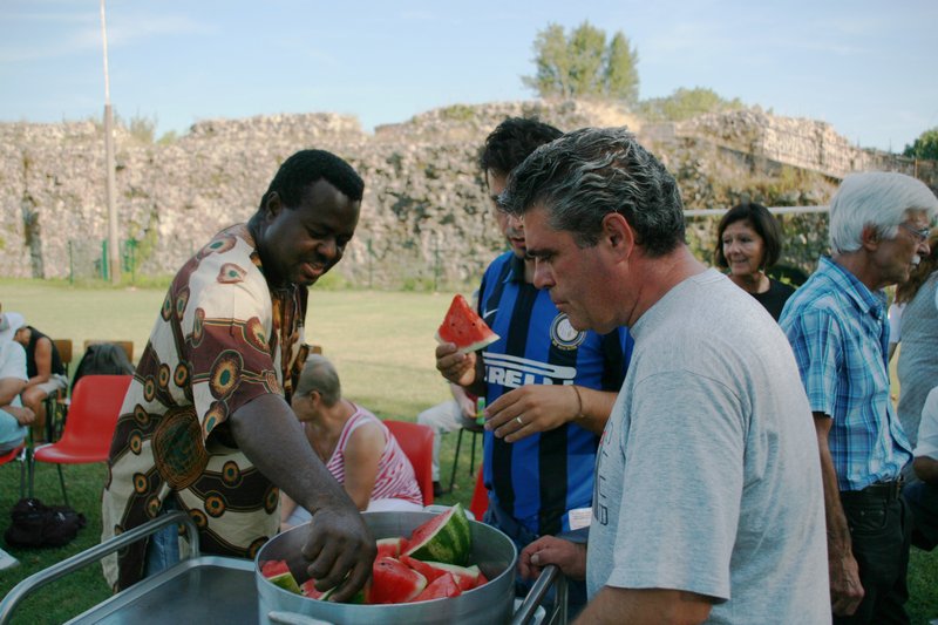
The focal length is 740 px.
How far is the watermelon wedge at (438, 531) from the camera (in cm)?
173.8
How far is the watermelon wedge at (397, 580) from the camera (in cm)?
157.3
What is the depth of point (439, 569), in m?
1.643
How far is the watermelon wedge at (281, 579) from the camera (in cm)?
160.5
